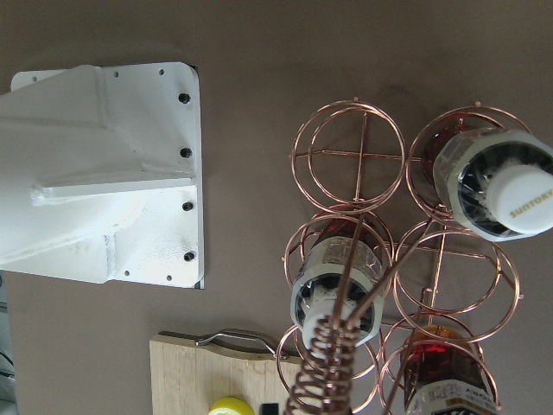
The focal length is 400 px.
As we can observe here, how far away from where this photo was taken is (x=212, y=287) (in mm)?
490

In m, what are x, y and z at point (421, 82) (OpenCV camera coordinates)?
(0.140, -0.123, 0.389)

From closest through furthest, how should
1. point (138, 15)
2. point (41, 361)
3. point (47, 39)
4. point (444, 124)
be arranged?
point (444, 124), point (138, 15), point (47, 39), point (41, 361)

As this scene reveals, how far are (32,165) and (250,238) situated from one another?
8.96 inches

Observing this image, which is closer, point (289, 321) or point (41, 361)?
point (289, 321)

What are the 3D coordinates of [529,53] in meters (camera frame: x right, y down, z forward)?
(0.228, -0.141, 0.361)

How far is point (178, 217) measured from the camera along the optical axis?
1.563 feet

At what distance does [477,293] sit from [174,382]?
37.1 centimetres

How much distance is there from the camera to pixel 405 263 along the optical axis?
16.58 inches

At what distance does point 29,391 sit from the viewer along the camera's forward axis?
1.993 feet

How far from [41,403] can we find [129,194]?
394 mm

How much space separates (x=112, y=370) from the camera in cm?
55.5

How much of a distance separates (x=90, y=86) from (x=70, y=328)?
0.335m

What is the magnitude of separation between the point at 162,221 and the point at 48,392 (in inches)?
13.69

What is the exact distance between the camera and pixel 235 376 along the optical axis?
1.573ft

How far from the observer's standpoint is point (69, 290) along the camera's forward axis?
55.5 centimetres

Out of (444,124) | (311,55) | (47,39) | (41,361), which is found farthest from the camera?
(41,361)

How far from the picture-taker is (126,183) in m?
0.386

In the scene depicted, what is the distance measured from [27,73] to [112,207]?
228mm

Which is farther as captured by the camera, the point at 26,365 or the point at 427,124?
the point at 26,365

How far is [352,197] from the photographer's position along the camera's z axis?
42.4 cm

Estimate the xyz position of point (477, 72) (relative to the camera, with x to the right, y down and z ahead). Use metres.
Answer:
(0.187, -0.129, 0.375)

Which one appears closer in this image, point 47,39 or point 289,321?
point 289,321
